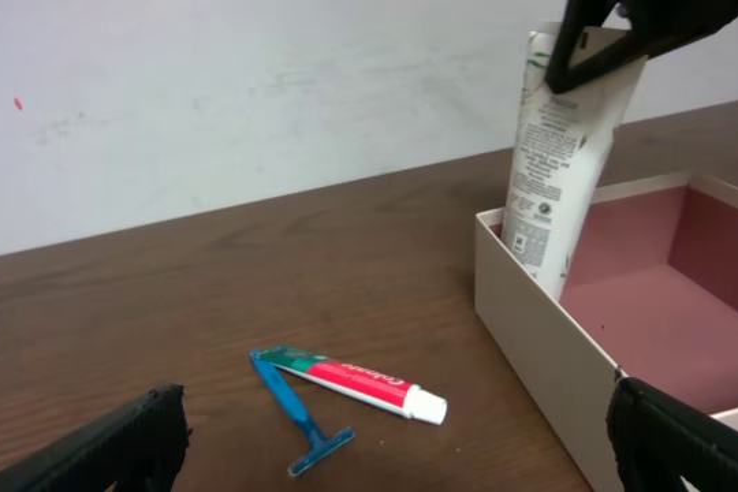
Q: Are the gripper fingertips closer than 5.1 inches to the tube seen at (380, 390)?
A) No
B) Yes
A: A
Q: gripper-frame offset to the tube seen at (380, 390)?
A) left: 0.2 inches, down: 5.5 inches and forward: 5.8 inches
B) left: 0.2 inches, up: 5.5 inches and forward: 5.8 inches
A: A
